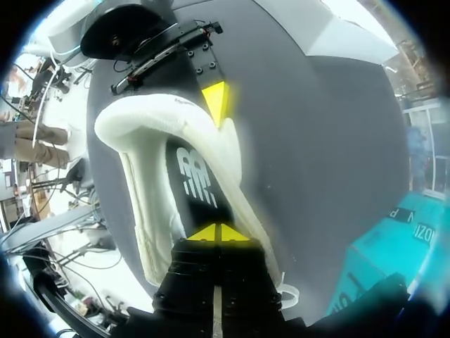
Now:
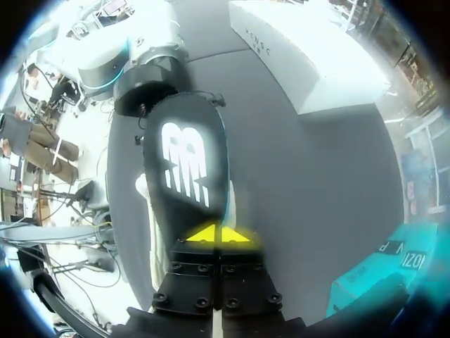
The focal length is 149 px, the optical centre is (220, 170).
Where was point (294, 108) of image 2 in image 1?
[302, 49]
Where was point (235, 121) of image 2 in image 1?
[233, 57]
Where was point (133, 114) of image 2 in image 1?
[107, 55]
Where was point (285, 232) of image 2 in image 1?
[301, 189]
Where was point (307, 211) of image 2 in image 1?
[324, 164]
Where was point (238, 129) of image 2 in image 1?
[237, 65]
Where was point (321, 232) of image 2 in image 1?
[339, 190]
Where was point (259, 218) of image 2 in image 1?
[271, 171]
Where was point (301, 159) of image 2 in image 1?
[314, 102]
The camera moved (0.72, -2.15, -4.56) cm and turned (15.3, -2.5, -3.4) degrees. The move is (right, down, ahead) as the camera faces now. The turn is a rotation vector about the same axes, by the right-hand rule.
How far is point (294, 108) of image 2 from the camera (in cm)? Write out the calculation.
Same point in image 1: (302, 49)
Lens distortion: too large to triangulate
Depth ~ 22.2 cm
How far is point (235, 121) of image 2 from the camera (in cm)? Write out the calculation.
Same point in image 1: (233, 57)
Lens distortion: too large to triangulate
Depth ~ 23.3 cm
